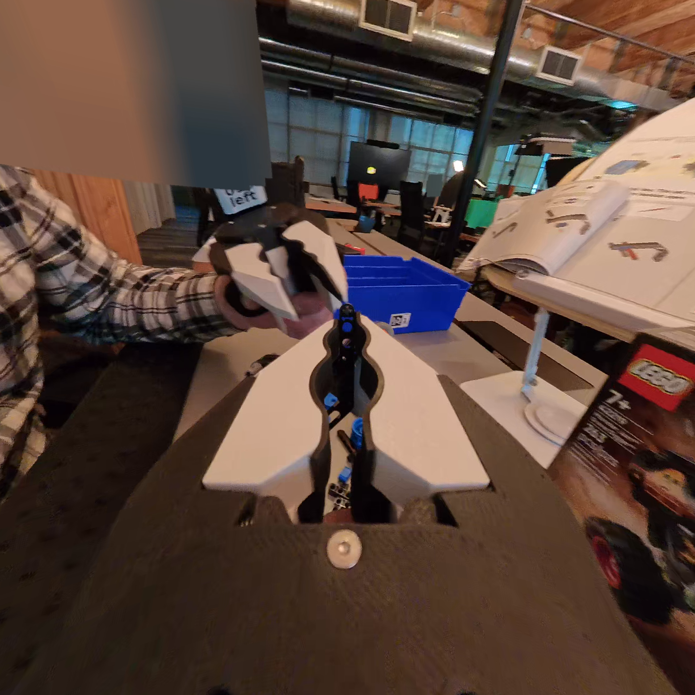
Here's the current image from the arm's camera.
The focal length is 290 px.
Prompt: Along the viewing direction, how far away is the spot at pixel (320, 236)? (Unit: centimetres) Number only.
Response: 20.9

Prompt: Estimate the true distance between the spot at pixel (453, 425) and the spot at pixel (513, 517). (Unit: centimetres) Number only.
Response: 2.4

Prompt: Camera distance of the spot at pixel (513, 517)? (Unit: centimetres) Number only.
Response: 5.8

Prompt: Estimate depth: the spot at pixel (453, 425). (Unit: centimetres) Number only.
Response: 7.7

Prompt: How far away does the spot at pixel (591, 19) sit from the point where this was shot? (Unit: centimetres) Number only.
Response: 402.2

